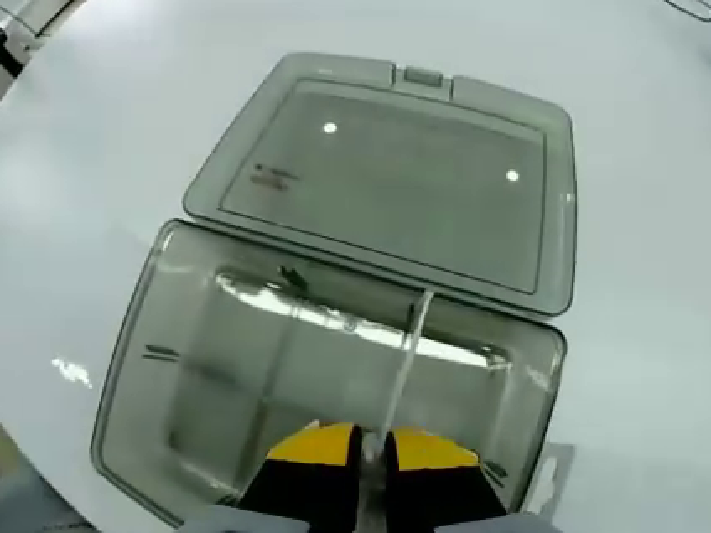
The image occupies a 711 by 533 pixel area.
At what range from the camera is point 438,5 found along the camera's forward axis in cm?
23.4

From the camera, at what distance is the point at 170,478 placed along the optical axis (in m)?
0.141

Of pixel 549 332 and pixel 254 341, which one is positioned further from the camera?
pixel 254 341

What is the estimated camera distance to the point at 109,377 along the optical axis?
0.115m

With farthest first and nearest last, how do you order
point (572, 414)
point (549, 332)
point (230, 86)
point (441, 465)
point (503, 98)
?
point (230, 86) → point (503, 98) → point (572, 414) → point (549, 332) → point (441, 465)

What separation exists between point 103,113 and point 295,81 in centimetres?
20.6

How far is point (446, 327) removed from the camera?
14.9cm

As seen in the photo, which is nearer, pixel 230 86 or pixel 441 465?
pixel 441 465

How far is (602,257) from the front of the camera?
0.513ft

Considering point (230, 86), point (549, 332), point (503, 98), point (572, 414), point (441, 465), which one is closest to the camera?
point (441, 465)

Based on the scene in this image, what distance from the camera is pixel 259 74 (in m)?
0.220

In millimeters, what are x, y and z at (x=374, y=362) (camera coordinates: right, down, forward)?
(8, 42, 152)

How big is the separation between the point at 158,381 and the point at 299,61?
186 millimetres

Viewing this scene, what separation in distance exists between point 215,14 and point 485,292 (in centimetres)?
34.9

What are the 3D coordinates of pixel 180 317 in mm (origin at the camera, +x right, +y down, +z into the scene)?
(-84, 24, 154)

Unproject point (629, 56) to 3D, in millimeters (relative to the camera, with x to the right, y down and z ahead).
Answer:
(247, -195, 207)

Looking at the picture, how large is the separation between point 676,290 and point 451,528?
194mm

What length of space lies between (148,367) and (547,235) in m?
0.182

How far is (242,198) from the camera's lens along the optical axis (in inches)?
5.87

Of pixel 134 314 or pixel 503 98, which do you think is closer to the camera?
pixel 134 314

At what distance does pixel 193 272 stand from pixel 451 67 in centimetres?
20.2

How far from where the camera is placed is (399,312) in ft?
0.487

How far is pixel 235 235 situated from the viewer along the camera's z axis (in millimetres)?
140
